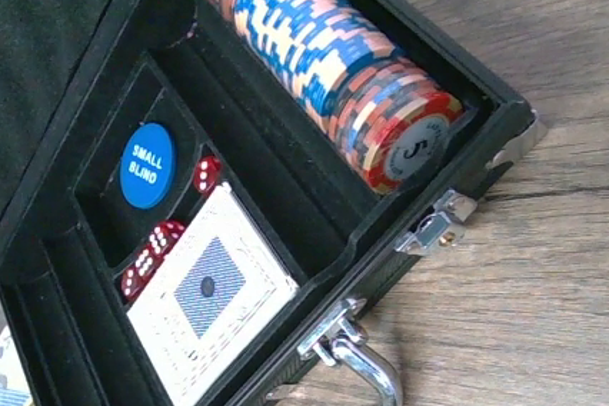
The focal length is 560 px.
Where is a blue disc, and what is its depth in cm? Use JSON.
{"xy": [147, 160], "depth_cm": 31.4}
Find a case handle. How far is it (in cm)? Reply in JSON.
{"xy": [338, 336], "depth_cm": 20.8}
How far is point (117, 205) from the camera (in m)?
0.34
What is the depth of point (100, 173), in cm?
33.8
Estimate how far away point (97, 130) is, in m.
0.32
